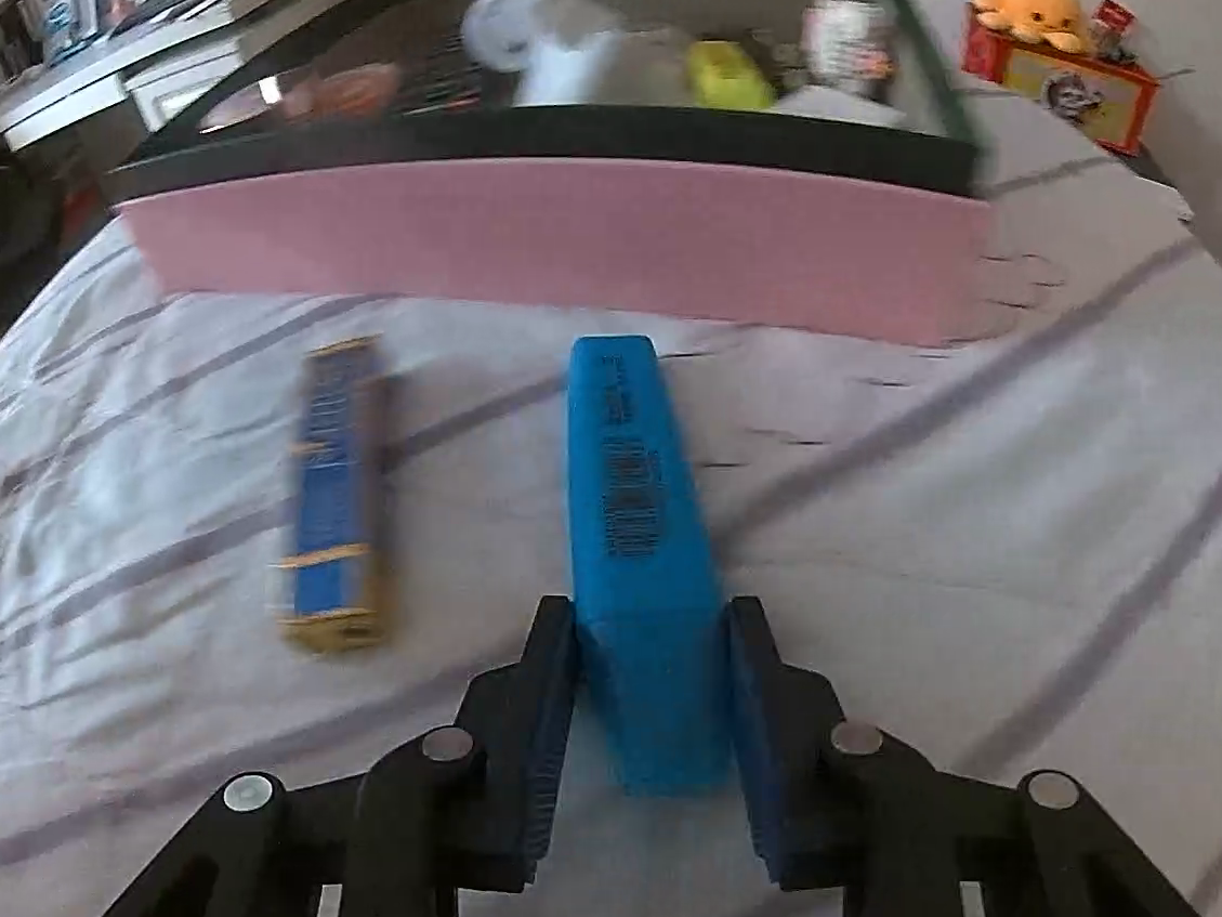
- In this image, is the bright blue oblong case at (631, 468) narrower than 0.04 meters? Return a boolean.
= True
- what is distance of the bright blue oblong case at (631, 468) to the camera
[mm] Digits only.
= 129
